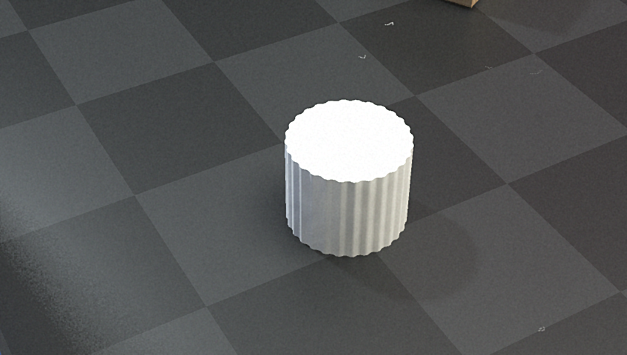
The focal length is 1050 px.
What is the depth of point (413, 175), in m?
0.30
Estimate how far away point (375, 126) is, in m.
0.28
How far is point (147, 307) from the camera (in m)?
0.27
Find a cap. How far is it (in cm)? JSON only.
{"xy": [347, 177], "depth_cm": 26.4}
